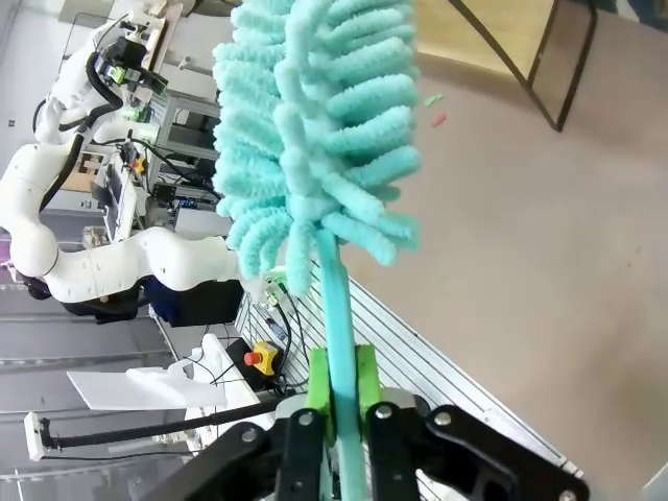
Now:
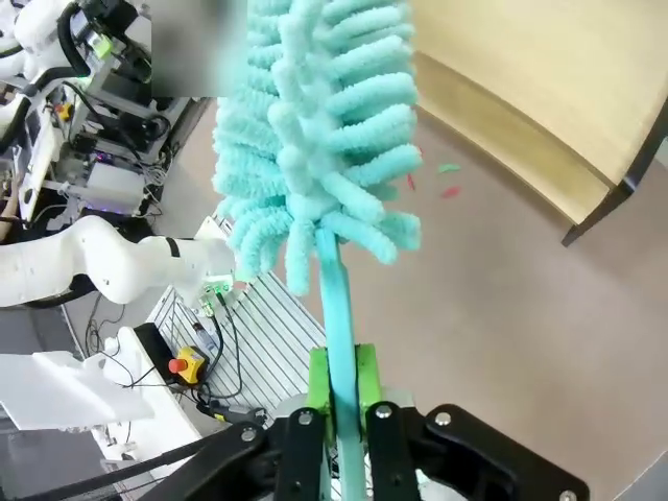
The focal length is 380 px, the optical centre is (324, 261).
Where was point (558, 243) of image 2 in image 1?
[551, 129]
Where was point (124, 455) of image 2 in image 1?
hidden
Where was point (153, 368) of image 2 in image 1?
[233, 366]
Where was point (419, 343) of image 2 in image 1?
[446, 274]
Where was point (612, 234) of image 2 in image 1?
[598, 104]
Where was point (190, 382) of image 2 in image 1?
[266, 374]
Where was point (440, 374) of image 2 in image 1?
[471, 299]
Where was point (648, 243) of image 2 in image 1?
[638, 100]
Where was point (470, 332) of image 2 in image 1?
[488, 247]
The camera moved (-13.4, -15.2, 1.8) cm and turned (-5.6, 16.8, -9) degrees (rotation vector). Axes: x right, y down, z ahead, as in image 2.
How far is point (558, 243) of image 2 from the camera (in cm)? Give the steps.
Same point in image 1: (551, 129)
Lens distortion: too large to triangulate
Depth ~ 45.9 cm
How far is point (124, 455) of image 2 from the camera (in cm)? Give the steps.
Same point in image 1: hidden, so can't triangulate
Depth ~ 88.0 cm
